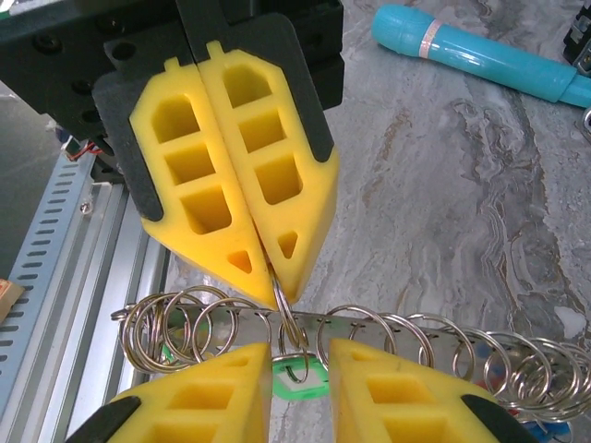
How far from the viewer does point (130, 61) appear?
93mm

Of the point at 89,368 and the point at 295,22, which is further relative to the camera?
the point at 89,368

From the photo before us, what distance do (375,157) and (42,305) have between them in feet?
1.011

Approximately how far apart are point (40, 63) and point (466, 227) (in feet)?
0.932

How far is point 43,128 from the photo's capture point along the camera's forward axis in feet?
1.314

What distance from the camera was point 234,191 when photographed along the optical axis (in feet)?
0.287

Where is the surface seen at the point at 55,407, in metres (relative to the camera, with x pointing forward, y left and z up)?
(0.247, 0.167, -0.128)

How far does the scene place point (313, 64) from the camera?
0.133 metres

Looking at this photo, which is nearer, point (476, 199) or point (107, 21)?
point (107, 21)

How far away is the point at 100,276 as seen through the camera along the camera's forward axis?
297 millimetres

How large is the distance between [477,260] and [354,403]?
246 mm

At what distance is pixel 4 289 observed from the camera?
282mm

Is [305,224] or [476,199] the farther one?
[476,199]

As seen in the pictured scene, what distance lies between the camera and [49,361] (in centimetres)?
26.4

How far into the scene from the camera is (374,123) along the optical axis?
0.355 m

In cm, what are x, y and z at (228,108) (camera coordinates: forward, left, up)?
(8.8, 1.7, 2.8)

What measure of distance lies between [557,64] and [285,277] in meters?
0.377
